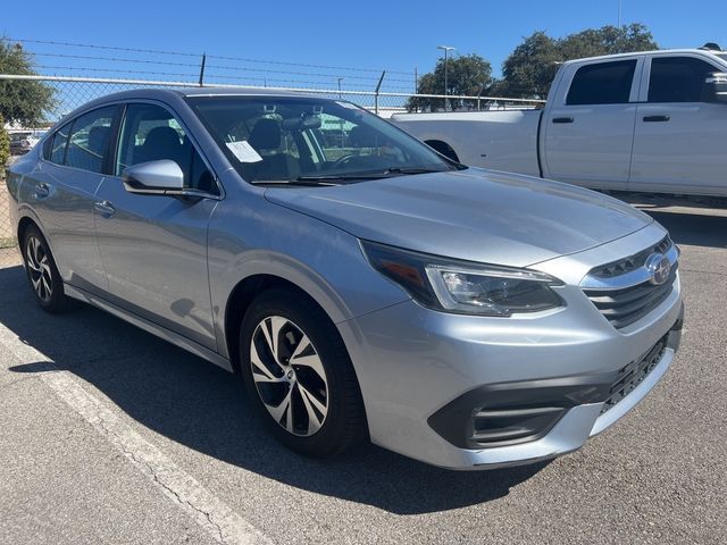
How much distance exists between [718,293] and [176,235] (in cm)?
433

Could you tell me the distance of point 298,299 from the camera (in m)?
2.78

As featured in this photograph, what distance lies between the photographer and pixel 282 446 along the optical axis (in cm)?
311

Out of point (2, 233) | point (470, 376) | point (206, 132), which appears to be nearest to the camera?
point (470, 376)

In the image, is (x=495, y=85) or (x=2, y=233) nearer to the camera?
(x=2, y=233)

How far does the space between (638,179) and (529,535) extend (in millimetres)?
6229

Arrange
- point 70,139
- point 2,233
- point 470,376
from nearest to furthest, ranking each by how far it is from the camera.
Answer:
1. point 470,376
2. point 70,139
3. point 2,233

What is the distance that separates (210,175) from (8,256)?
17.1 ft

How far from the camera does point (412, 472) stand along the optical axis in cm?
289

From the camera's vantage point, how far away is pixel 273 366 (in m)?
3.03

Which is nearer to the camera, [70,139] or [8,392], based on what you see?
[8,392]

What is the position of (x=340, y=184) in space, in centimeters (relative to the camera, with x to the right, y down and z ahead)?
(-11, -43, 324)

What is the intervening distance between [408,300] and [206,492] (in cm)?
122

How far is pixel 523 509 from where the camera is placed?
2.60 metres

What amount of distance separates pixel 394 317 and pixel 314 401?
2.14ft

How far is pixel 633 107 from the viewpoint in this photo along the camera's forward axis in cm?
764

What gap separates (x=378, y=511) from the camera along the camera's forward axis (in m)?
2.62

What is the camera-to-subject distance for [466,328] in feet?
7.67

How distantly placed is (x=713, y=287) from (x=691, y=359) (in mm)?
1796

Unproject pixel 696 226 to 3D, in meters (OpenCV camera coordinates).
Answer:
(4.20, -0.58, 8.28)

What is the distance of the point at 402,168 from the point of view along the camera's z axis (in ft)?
12.3

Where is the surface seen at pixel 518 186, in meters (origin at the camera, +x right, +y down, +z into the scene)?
(0.82, -0.45, 3.46)
